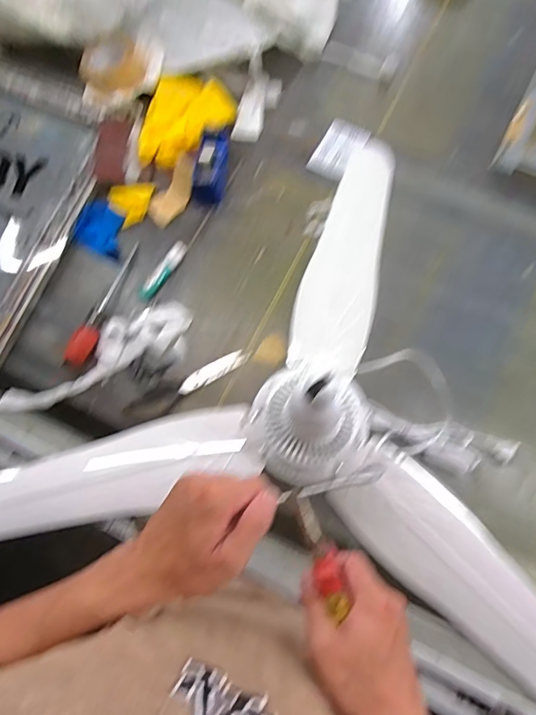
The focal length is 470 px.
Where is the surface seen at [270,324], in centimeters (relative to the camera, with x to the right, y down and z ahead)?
(0.4, -5.4, 76.5)

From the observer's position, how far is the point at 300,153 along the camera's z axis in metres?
0.872

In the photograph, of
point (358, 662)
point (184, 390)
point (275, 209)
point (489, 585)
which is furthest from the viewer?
point (275, 209)

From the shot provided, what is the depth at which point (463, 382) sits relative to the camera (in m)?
0.738

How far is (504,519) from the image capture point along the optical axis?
25.99 inches

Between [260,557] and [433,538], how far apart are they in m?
0.228

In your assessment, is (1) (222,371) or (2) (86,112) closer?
(1) (222,371)

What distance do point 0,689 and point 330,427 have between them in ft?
1.389

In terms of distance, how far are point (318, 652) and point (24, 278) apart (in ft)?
2.251

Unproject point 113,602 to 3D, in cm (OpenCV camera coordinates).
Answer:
(-11.4, 18.1, 35.0)

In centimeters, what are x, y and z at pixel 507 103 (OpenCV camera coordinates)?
(44.2, -46.8, 87.6)

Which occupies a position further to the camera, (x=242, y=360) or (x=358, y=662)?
(x=242, y=360)

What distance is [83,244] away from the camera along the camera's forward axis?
2.605 feet

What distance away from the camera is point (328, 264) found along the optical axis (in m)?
0.763

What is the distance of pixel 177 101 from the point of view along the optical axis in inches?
34.03

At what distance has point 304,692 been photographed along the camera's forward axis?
325 millimetres

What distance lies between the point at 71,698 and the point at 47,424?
1.774ft

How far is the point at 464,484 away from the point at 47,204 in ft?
2.628

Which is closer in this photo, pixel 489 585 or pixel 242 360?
pixel 489 585

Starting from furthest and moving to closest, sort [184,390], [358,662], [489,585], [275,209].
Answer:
1. [275,209]
2. [184,390]
3. [489,585]
4. [358,662]

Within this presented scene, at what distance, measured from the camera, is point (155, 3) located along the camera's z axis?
2.880 ft

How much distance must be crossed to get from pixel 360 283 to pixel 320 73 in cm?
45.1

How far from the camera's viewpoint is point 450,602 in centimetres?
60.3
